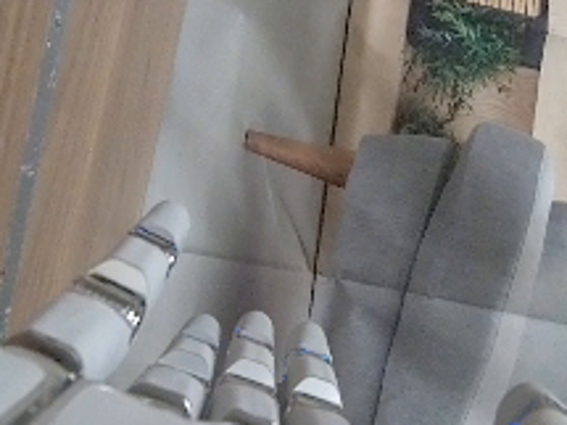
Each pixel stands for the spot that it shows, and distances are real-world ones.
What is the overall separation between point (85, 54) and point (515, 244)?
370mm

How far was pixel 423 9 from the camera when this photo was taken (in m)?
0.521

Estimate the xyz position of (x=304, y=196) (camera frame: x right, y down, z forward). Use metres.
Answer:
(0.023, -0.011, 0.551)

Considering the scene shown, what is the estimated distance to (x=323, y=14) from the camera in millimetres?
531

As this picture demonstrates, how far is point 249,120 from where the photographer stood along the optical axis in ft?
1.798

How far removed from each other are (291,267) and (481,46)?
25.0 cm

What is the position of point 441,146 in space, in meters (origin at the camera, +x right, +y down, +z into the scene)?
(0.142, -0.052, 0.512)

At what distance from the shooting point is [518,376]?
1.705 ft

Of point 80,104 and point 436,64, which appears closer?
point 80,104

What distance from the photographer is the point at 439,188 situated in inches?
20.37

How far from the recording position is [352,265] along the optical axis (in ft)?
1.790

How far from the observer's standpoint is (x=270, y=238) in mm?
553

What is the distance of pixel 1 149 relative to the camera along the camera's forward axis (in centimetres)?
25.0

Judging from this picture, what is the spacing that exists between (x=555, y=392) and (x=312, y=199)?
28.4cm

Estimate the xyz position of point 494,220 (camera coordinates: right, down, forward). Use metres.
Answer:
(0.190, 0.007, 0.507)

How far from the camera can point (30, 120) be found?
27.3 cm

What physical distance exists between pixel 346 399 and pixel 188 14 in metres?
0.351

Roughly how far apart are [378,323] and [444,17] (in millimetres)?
260

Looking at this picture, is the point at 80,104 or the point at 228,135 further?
the point at 228,135

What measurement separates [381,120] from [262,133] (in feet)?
0.353
